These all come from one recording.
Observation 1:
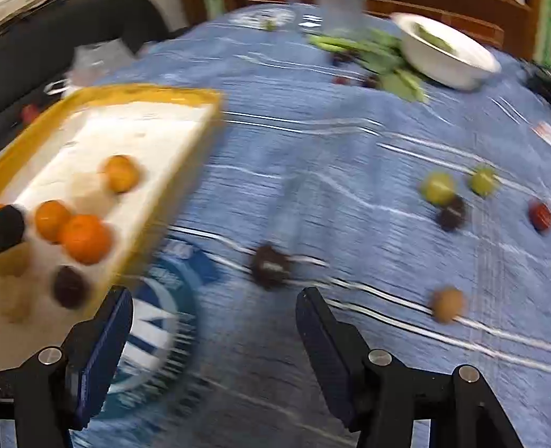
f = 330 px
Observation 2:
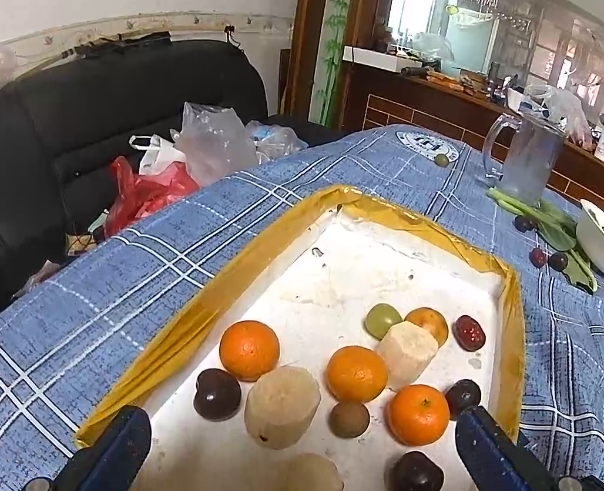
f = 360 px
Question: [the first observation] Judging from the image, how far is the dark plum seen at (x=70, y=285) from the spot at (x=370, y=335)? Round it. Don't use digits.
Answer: eighteen centimetres

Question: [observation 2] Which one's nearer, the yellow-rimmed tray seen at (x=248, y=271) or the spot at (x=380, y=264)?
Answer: the yellow-rimmed tray seen at (x=248, y=271)

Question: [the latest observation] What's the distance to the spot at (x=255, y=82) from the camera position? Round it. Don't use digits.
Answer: one hundred twenty-eight centimetres

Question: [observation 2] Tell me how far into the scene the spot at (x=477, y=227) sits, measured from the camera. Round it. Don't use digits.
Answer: forty centimetres

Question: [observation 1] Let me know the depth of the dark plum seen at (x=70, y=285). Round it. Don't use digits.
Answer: seventeen centimetres

